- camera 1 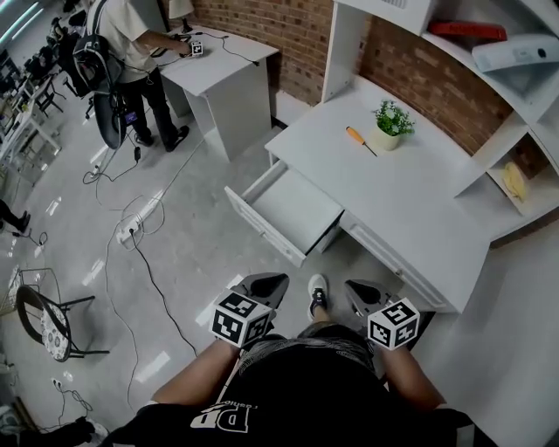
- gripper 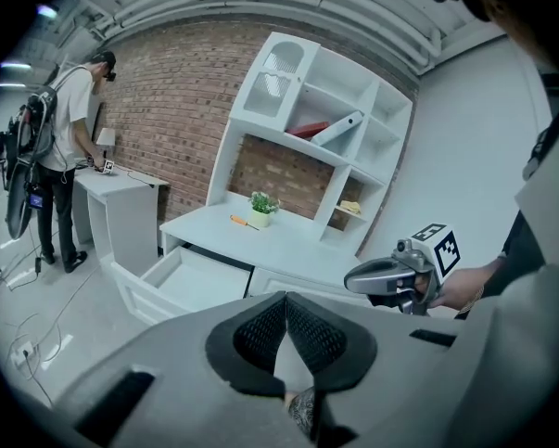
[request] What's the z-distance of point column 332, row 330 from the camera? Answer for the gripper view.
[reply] Point column 332, row 330 sits about 54 mm away.
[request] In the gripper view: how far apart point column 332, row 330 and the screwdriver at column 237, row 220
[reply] About 715 mm, straight-line.
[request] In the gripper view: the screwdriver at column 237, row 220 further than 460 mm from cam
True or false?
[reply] true
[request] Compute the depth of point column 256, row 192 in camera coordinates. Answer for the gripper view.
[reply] 817 mm from the camera.
